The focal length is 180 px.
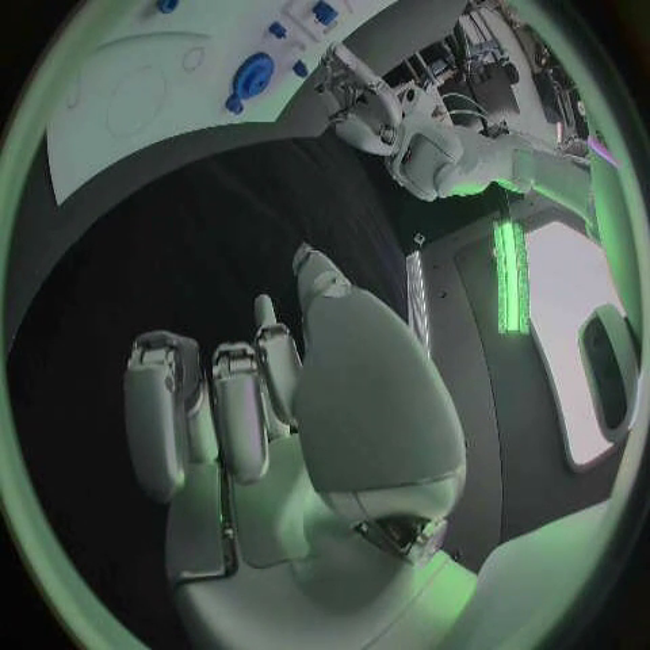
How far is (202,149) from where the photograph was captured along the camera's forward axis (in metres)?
0.208

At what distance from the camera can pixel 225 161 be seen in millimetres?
267

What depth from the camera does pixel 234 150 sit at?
284mm
